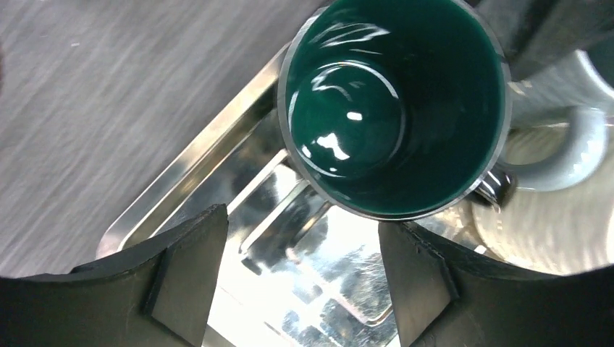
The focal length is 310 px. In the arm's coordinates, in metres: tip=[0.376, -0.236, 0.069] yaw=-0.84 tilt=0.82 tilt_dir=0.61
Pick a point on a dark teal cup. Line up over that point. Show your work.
Dark teal cup: at (393, 97)
Where the gripper would land: (292, 199)
Error right in the picture ≈ 0.055 m
Error up in the picture ≈ 0.060 m
Picture right, in the arm's axes = (cos(yaw), sin(yaw)) = (cos(-0.84), sin(-0.84)) = (0.667, -0.745)
Picture up, in the arm's axes = (-sin(yaw), cos(yaw)) = (0.745, 0.667)
Move = error right · picture right + error up · picture up = 0.055 · (0.667, -0.745) + 0.060 · (0.745, 0.667) = (0.081, -0.001) m
New position = tip + move = (0.376, -0.236) + (0.081, -0.001) = (0.457, -0.237) m
Distance to move = √(0.081² + (-0.001)²) = 0.081 m
Lined up before the move (within 0.02 m)? 0.081 ≥ 0.02, so no
